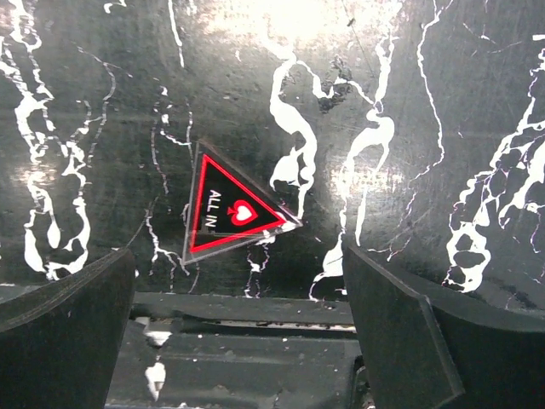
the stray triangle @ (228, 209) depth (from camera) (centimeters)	20
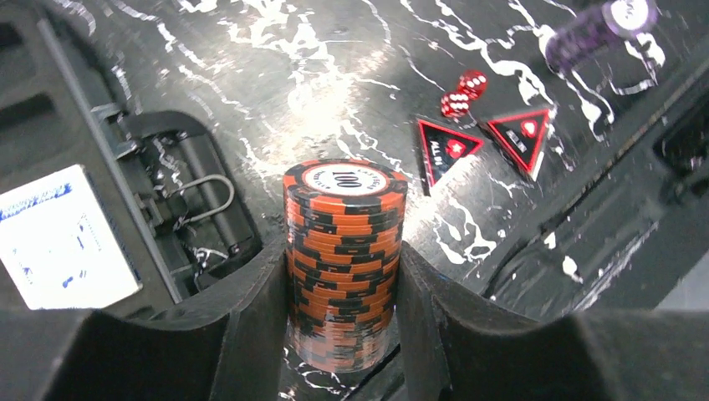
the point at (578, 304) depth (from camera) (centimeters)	32
